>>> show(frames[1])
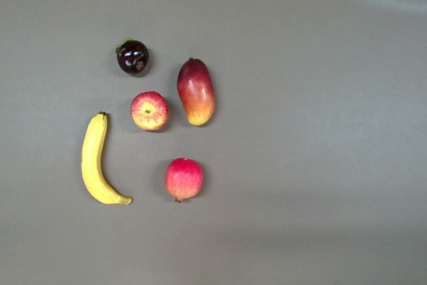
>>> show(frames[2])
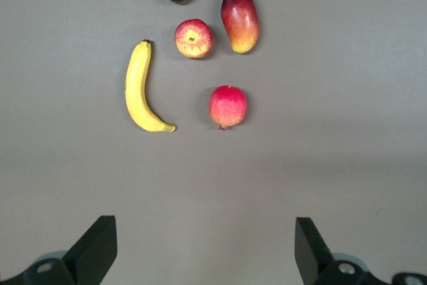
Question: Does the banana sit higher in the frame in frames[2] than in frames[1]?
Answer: Yes.

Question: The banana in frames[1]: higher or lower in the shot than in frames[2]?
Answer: Lower.

